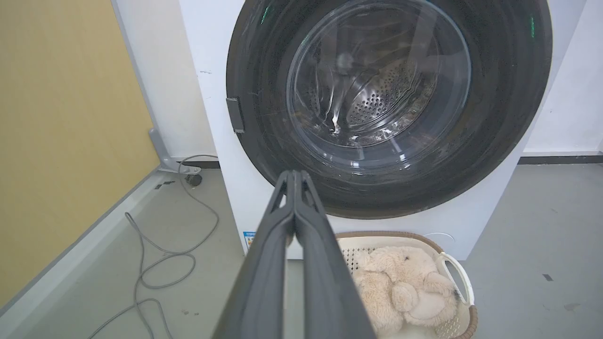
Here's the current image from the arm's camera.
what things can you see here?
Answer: a white washing machine, a basket with a fluffy stuffed toy in it, a grey cable on the floor and a yellowish panel on the left.
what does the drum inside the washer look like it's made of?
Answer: it looks like shiny metal with small holes in it.
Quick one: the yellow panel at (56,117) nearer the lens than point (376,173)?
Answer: Nope
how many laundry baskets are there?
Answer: just one
